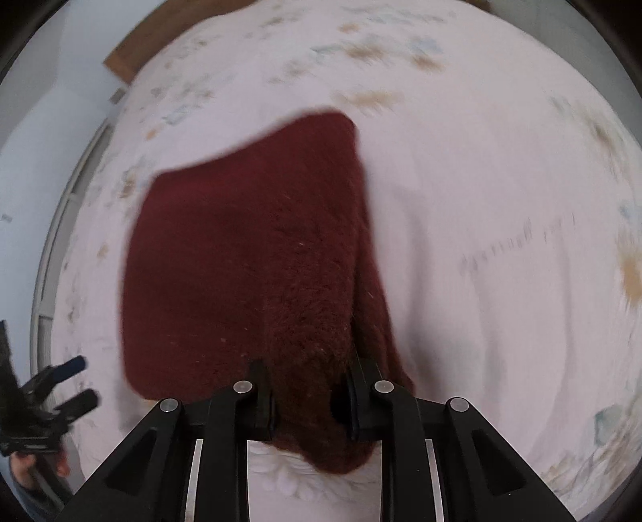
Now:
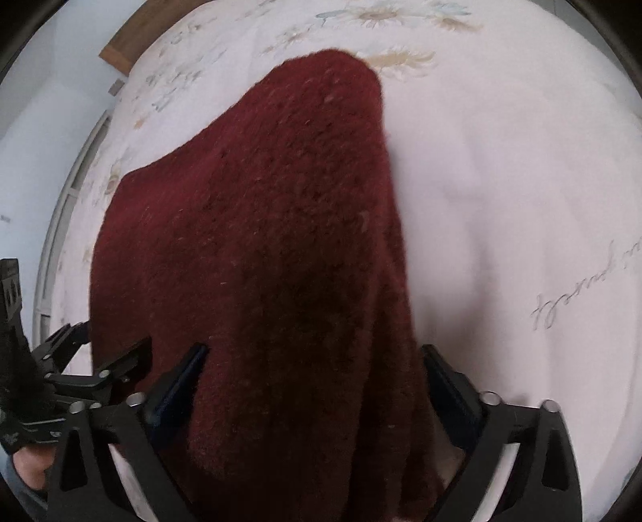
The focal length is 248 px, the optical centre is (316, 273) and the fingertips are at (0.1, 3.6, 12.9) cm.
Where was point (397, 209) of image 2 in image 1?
[366, 209]
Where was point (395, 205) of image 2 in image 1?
[365, 206]
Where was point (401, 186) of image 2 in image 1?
[370, 193]
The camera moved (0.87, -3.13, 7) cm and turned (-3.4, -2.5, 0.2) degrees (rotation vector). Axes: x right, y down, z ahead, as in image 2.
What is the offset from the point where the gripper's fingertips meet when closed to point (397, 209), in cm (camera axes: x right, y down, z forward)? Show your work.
Match in image 1: (366, 209)
Lens distortion: too large to triangulate
Depth by eye ≈ 11.2 cm
Right of the camera ≈ 3.9 cm
Down from the camera ≈ -3.1 cm
From the fingertips = (right, down, depth) − fingertips = (3.9, -3.1, 11.2) − (0.1, 3.6, 12.9) = (3.8, -6.7, -1.7) cm
Would the fingertips close on that exact spot? no
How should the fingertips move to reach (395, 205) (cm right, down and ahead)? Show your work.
Match in image 1: (365, 206)
Lens distortion: too large to triangulate
Depth by eye ≈ 11.2 cm
Right of the camera ≈ 3.8 cm
Down from the camera ≈ -3.3 cm
From the fingertips = (right, down, depth) − fingertips = (3.8, -3.3, 11.2) − (0.1, 3.6, 12.9) = (3.7, -6.9, -1.7) cm
Would the fingertips close on that exact spot? no
